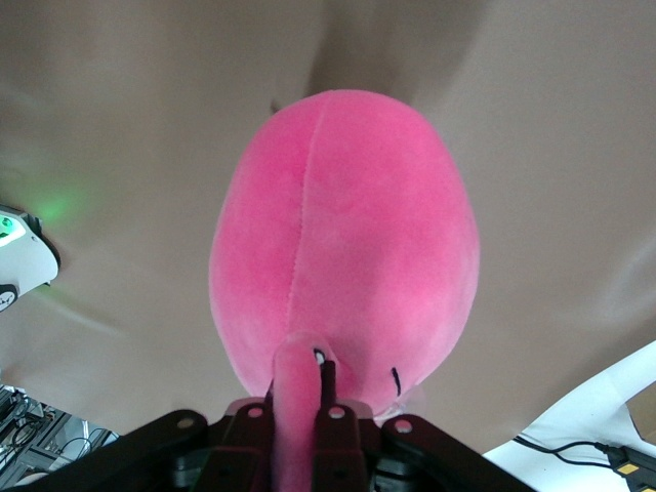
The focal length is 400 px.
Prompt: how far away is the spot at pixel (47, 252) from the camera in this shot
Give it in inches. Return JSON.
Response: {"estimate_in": 27.1}

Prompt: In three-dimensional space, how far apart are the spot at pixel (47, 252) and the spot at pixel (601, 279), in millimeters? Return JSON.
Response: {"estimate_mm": 871}

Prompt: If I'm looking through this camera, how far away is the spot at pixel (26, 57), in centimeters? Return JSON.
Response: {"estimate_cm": 50.5}

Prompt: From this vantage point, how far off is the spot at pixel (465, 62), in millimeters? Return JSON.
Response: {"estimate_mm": 408}

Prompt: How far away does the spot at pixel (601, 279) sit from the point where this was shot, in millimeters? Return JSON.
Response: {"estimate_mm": 525}

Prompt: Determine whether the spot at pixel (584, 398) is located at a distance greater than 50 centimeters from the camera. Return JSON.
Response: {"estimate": true}

